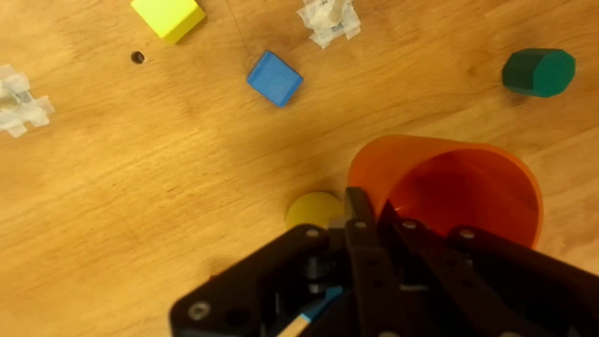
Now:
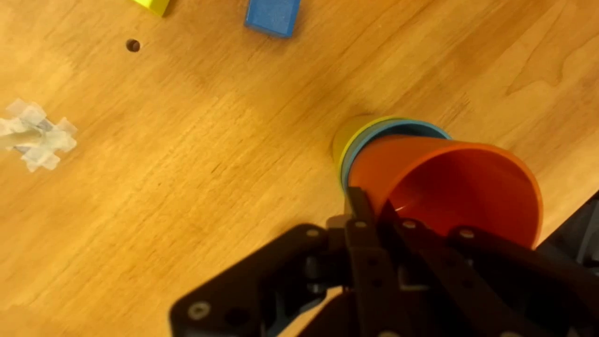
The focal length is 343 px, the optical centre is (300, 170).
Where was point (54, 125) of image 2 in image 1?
[33, 99]
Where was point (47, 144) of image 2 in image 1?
[19, 114]
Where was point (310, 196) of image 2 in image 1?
[251, 243]
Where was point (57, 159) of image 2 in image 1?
[24, 129]
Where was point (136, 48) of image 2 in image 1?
[140, 61]
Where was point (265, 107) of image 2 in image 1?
[239, 153]
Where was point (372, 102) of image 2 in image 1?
[337, 183]
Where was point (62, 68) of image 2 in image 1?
[62, 53]
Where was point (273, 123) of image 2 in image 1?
[241, 169]
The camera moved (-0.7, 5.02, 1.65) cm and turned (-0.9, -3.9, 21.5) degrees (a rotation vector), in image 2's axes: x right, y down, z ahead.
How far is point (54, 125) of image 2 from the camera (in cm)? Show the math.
In image 1: (33, 99)
Lens distortion: small
Corrected for the turn = (33, 99) rotated by (0.9, 3.9, -21.5) degrees = (60, 191)
Shift in y = 191 − 125 = 66 px
Pixels from centre = 191 − 170 = 21 px
Depth = (focal length × move down − pixels from centre × move ahead) ÷ shift = (343 × 5.02 − 21 × 1.65) ÷ 66 = (1721.86 − 34.65) ÷ 66 = 1687.21 ÷ 66 = 25.6 cm
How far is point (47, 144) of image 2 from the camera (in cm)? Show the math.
In image 1: (19, 114)
Lens distortion: small
Corrected for the turn = (19, 114) rotated by (0.9, 3.9, -21.5) degrees = (54, 209)
Shift in y = 209 − 144 = 65 px
Pixels from centre = 209 − 170 = 39 px
Depth = (focal length × move down − pixels from centre × move ahead) ÷ shift = (343 × 5.02 − 39 × 1.65) ÷ 65 = (1721.86 − 64.35) ÷ 65 = 1657.51 ÷ 65 = 25.5 cm
